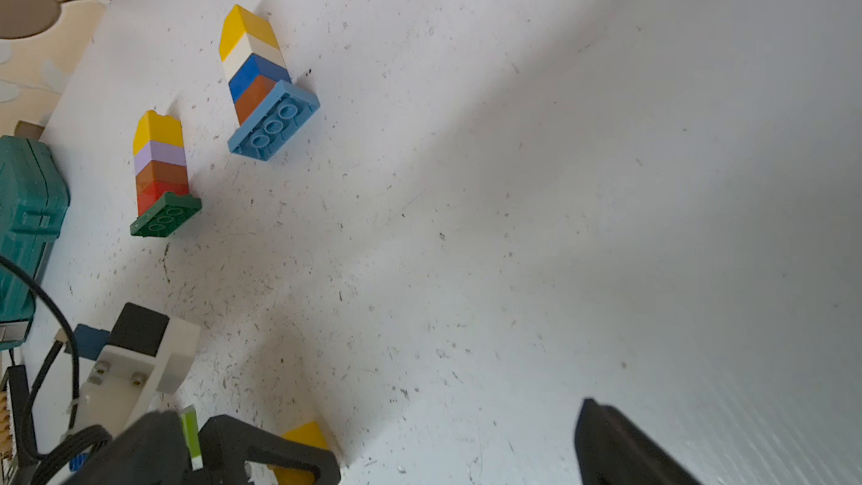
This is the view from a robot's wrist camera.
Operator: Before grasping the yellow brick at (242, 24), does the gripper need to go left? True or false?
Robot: true
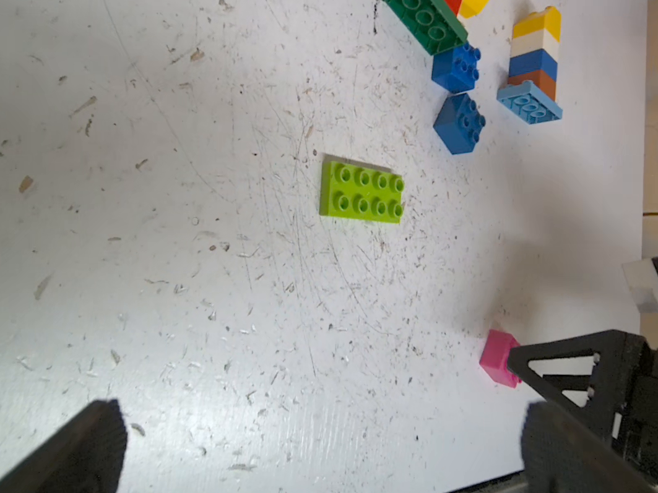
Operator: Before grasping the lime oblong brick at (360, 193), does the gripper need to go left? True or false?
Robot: false
